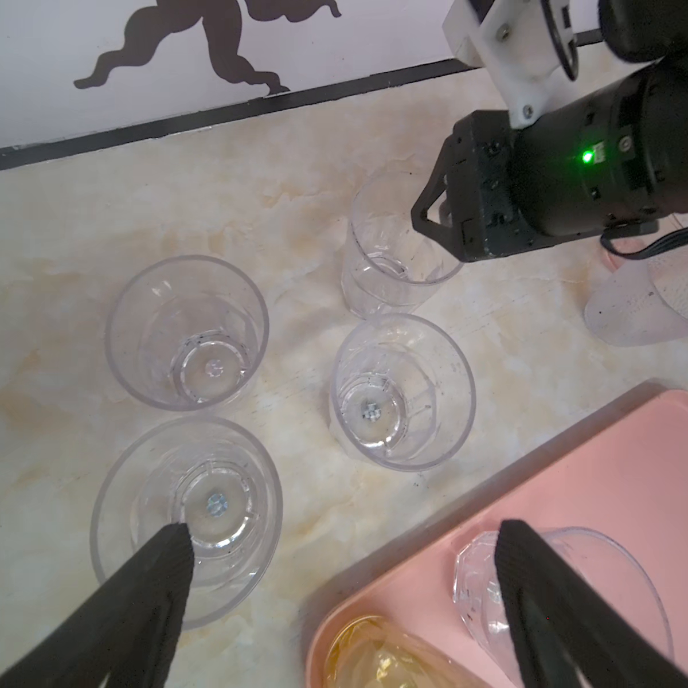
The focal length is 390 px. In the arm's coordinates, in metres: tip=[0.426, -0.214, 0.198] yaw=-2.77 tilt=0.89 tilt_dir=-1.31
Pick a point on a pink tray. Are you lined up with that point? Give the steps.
Pink tray: pixel (657, 483)
Spot straight below the gripper: (298, 524)
Error right in the image ≈ 0.288 m
Error up in the image ≈ 0.025 m
Image right, in the arm's axes = (cos(yaw), sin(yaw)) = (cos(-2.77), sin(-2.77)) = (-0.932, -0.363)
Image up, in the arm's axes = (-sin(yaw), cos(yaw)) = (0.363, -0.932)
Move = error right · image right + error up · image up = 0.288 · (-0.932, -0.363) + 0.025 · (0.363, -0.932) = (-0.259, -0.128) m
New position = tip + move = (0.426, -0.214) + (-0.259, -0.128) = (0.167, -0.342) m
Length of the move = √((-0.259)² + (-0.128)²) = 0.289 m
Lined up (within 0.02 m)? 0.289 ≥ 0.02, so no
